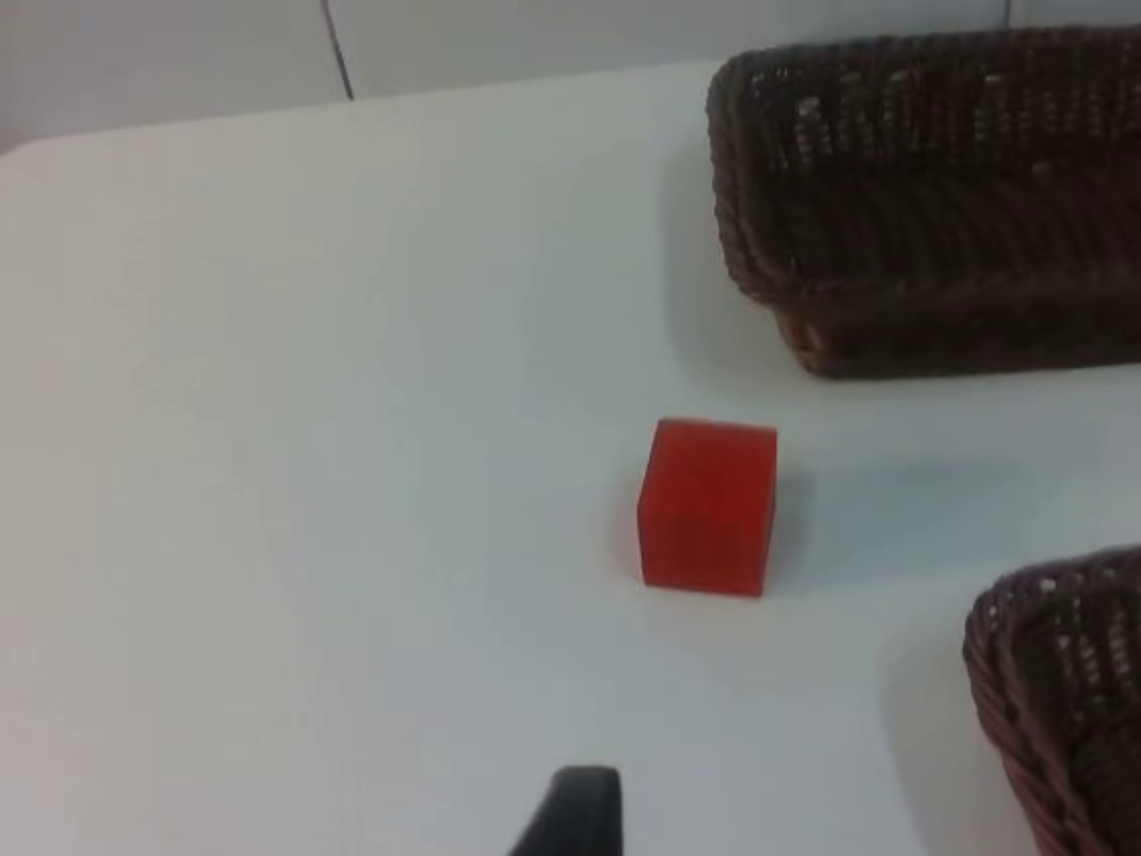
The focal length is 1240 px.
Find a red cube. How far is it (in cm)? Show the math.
Position in the image: (707, 508)
Opposite edges: (695, 592), (716, 421)
Size in pixels = sqrt((716 - 695)**2 + (592 - 421)**2) = 172 px
Real size ~ 6.8 cm
Distance from the camera = focal length * real size / size in pixels = 1240 * 6.8 / 172 = 49.0 cm
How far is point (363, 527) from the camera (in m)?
0.531
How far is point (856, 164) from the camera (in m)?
0.640
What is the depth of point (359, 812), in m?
0.446
